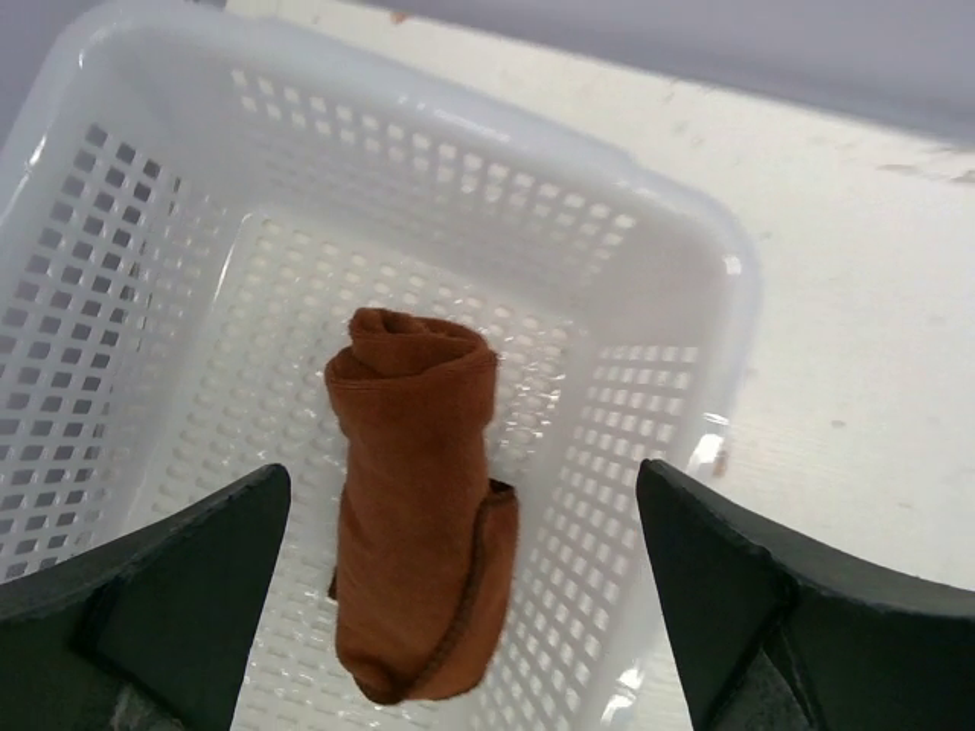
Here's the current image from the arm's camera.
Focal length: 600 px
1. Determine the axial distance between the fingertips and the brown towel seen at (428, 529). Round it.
3 cm forward.
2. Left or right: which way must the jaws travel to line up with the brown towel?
It's left for the brown towel.
